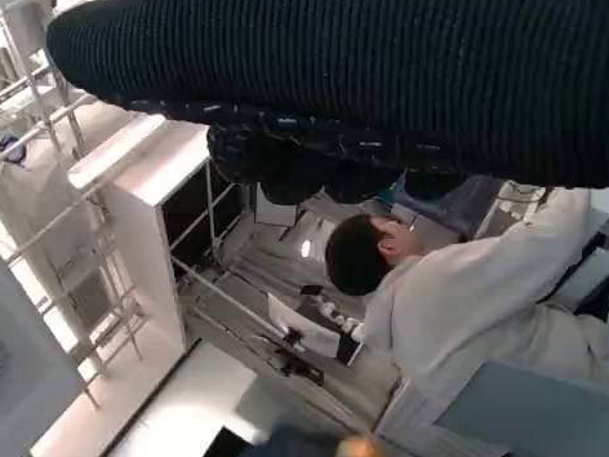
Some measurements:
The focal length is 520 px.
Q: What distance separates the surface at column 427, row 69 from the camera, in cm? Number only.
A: 6.5
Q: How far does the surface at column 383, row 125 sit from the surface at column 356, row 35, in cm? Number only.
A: 1.2
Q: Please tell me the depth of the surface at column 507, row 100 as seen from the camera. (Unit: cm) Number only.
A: 6.3
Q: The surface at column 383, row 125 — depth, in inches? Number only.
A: 2.8
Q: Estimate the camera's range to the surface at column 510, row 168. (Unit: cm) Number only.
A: 6.8
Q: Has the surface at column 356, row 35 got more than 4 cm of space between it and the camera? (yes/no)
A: yes
